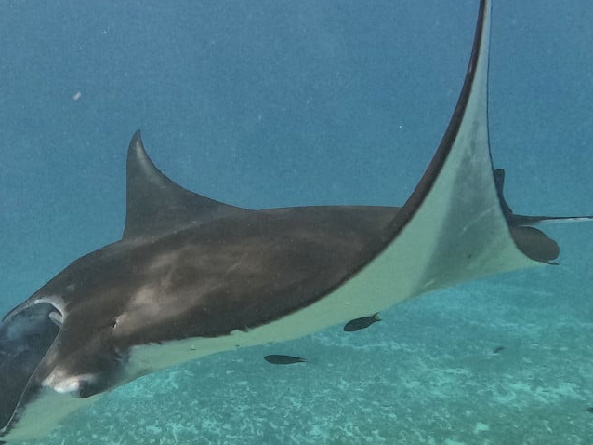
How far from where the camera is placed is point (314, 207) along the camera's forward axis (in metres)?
4.20

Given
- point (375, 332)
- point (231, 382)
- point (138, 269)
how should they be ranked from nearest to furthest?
point (138, 269), point (231, 382), point (375, 332)

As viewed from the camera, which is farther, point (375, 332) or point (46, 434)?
point (375, 332)

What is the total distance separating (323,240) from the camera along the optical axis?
313 centimetres

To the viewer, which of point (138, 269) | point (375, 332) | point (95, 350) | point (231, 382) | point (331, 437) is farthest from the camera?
point (375, 332)

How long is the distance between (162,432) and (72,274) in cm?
542

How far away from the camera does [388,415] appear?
817cm

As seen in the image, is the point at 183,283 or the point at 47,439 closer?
the point at 183,283

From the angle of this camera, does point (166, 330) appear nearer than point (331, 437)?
Yes

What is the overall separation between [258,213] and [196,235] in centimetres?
65

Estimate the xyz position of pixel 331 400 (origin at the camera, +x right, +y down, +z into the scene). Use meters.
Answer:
(0.58, 3.03, 8.63)

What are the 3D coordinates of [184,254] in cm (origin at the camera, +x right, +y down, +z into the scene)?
(-73, 21, 330)

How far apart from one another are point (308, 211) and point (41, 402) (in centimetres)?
221

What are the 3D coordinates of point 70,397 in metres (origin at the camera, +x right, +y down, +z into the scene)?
(-1.07, 0.83, 2.39)

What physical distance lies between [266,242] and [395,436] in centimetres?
562

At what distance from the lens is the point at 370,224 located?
338 cm

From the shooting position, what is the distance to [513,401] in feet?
27.7

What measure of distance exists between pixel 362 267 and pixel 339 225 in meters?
1.23

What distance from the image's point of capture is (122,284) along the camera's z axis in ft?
10.2

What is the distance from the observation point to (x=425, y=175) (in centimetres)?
211

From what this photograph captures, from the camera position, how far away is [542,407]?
26.9 feet

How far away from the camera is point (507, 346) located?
1053 centimetres

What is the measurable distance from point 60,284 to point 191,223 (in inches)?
50.5
